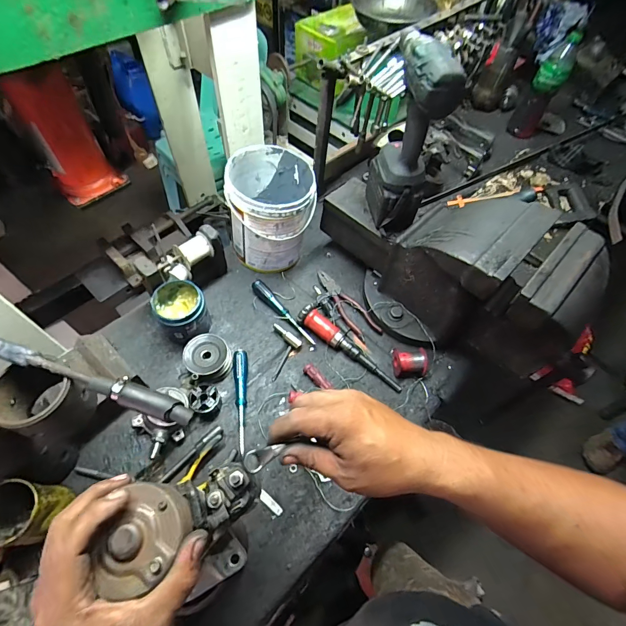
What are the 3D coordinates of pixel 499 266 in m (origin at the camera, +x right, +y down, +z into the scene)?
(0.261, -0.066, 0.494)

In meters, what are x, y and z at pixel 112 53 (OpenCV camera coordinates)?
(-1.227, -1.587, 2.154)

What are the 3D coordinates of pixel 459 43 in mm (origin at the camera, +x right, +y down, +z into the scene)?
(325, -597, 781)

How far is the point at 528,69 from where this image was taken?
1.140m

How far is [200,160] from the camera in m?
1.113

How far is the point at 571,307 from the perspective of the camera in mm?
473

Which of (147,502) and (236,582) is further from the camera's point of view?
(236,582)

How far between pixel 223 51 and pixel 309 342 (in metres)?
0.572

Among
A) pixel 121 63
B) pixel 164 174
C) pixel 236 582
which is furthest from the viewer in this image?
pixel 121 63

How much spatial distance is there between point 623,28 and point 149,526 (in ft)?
7.753

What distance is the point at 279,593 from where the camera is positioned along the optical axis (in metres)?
0.524

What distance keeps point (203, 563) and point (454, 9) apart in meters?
1.141

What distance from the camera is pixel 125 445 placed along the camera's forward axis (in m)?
0.602

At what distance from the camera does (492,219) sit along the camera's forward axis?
55.8cm

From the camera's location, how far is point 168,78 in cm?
89.8

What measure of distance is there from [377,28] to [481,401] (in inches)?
61.88

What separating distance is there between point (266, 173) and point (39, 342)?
60.4 centimetres

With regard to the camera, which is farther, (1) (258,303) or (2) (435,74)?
(1) (258,303)

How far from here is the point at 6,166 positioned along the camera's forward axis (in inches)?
73.84

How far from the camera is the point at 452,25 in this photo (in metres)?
0.828

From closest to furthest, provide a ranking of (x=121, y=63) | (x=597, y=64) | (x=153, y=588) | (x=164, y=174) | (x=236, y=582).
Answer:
1. (x=153, y=588)
2. (x=236, y=582)
3. (x=597, y=64)
4. (x=164, y=174)
5. (x=121, y=63)

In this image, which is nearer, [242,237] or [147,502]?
[147,502]

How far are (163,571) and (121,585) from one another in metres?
0.030
